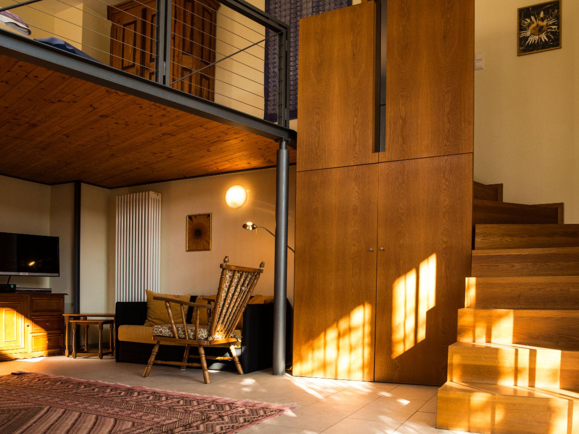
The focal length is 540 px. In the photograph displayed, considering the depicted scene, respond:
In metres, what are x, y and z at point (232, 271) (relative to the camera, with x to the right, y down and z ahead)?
(-0.46, 0.44, 4.33)

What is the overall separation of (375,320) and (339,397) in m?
0.86

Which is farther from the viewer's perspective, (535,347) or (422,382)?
(422,382)

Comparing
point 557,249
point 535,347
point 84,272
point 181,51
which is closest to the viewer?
point 535,347

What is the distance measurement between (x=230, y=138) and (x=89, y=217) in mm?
3109

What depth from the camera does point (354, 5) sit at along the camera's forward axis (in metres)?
4.69

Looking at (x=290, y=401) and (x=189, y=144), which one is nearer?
(x=290, y=401)

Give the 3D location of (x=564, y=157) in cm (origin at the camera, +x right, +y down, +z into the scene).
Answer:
(260, -56, 506)

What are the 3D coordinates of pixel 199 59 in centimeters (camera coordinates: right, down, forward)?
(-106, -186, 631)

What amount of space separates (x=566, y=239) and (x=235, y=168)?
11.8ft

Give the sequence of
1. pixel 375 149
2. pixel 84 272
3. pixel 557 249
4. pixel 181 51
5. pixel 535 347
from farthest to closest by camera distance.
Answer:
pixel 84 272
pixel 181 51
pixel 375 149
pixel 557 249
pixel 535 347

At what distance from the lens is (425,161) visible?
14.3 feet

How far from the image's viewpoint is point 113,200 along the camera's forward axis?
7518 mm

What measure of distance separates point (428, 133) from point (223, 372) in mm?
2799

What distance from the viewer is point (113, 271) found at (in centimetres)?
737

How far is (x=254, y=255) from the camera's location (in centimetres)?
622

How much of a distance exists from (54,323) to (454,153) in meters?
4.98

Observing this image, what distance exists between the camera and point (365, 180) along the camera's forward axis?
459 cm

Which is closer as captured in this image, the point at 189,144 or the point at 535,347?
the point at 535,347

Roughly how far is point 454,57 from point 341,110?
102 cm

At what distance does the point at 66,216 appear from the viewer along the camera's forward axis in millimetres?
7160

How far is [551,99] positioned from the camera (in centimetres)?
519

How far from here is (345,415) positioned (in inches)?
128
